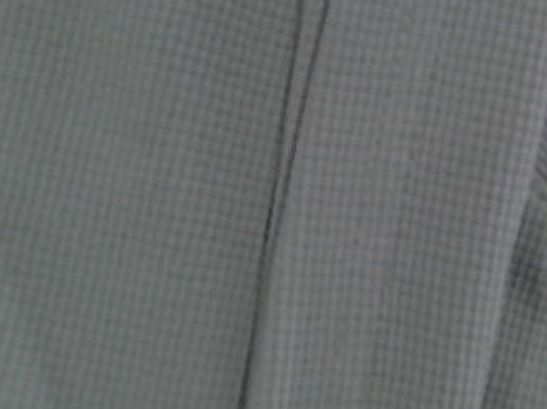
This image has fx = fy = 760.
Find the distance between the point at (528, 67) and the point at (331, 131).
[A] 2.3 cm
[B] 3.7 cm
[C] 1.4 cm
Answer:
[B] 3.7 cm
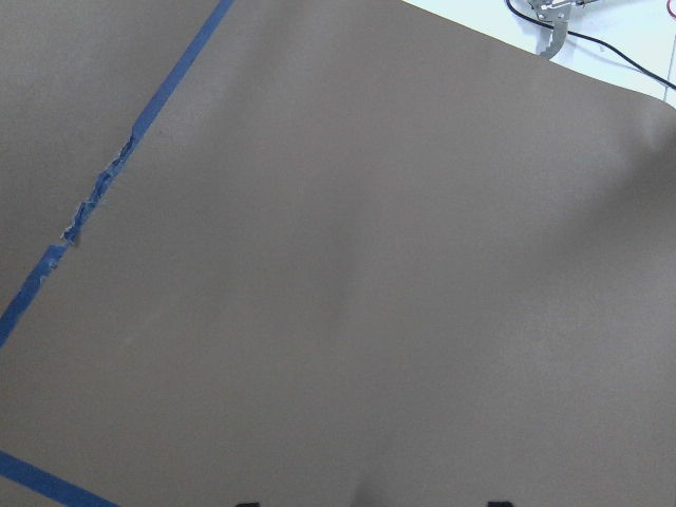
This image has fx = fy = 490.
Find the distance between the point at (273, 270) and the point at (440, 410).
[A] 12.9 cm
[B] 22.5 cm
[C] 39.2 cm
[D] 7.4 cm
Answer:
[A] 12.9 cm
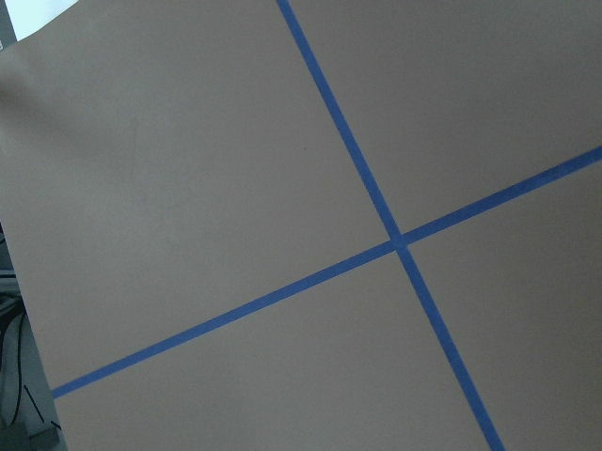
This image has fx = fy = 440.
Find the distance between the point at (281, 160) and the point at (533, 347).
[A] 51.5 cm
[B] 203.1 cm
[C] 102.2 cm
[D] 25.9 cm
Answer:
[D] 25.9 cm
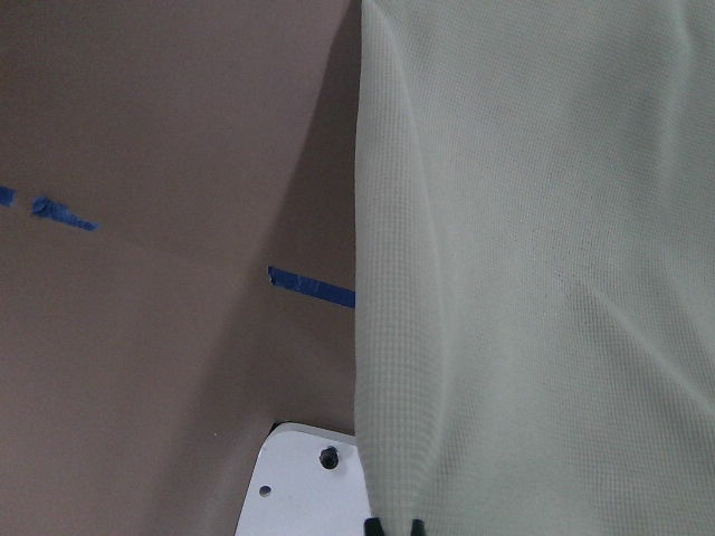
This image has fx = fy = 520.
Find the distance between the point at (663, 101) and the point at (225, 448).
[A] 8.6 cm
[B] 33.7 cm
[C] 17.0 cm
Answer:
[B] 33.7 cm
